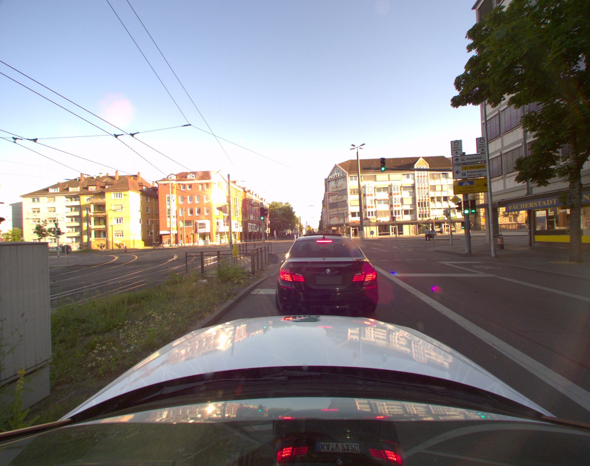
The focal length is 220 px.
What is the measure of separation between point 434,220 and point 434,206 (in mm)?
4073

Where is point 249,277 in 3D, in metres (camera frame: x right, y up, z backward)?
(-1.71, -1.53, -7.54)

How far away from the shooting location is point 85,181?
65.1 metres

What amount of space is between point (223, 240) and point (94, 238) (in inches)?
1235

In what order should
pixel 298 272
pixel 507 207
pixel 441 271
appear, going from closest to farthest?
pixel 298 272 → pixel 441 271 → pixel 507 207

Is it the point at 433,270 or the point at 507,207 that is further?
the point at 507,207

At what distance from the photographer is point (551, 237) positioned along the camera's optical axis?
13.2 meters

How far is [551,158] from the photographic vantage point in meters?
10.5

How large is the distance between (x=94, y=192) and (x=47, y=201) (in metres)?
13.1

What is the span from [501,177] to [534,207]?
5167 millimetres

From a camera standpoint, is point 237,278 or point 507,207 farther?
point 507,207

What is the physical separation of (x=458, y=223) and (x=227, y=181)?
62.8 m

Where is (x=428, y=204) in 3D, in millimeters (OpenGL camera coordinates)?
(33209, 6800, -56592)

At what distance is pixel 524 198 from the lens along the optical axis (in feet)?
43.0

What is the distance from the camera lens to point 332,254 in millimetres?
4026

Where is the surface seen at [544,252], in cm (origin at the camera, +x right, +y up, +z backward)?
(1217, -105, -1097)

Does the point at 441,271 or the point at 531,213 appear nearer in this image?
the point at 441,271

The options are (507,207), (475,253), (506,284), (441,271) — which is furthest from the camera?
(507,207)

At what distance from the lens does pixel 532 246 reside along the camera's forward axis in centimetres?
1389

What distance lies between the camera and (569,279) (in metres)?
6.50

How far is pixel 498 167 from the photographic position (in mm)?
16715

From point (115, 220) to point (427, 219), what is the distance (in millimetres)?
79280

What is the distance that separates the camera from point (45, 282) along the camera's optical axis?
1972mm
